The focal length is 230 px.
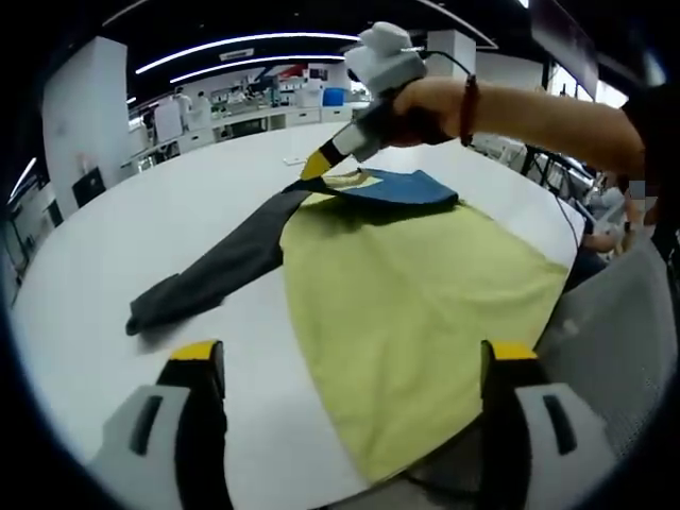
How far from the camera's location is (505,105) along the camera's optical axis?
12.4 cm

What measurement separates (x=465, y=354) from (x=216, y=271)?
0.275 m

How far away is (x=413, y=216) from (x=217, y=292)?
0.292m

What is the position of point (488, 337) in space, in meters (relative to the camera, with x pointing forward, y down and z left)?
(0.175, 0.085, -0.135)

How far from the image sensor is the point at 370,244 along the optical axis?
11.02 inches

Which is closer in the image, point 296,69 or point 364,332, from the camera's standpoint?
point 364,332

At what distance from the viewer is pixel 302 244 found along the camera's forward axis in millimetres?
273

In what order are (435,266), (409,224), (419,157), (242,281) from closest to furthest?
(242,281), (435,266), (409,224), (419,157)

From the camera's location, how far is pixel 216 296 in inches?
8.20

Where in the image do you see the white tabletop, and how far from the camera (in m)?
[159,228], 0.307 m

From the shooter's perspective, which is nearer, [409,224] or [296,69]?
[409,224]

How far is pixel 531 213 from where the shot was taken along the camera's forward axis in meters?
0.383

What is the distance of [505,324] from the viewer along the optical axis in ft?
0.604

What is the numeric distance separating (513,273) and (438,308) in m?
0.138

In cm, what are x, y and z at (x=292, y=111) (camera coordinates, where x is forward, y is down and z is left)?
(204.9, -151.2, 62.1)

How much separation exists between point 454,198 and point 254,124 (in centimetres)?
343.1

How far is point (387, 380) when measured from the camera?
0.153 metres

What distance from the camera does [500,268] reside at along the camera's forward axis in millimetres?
248
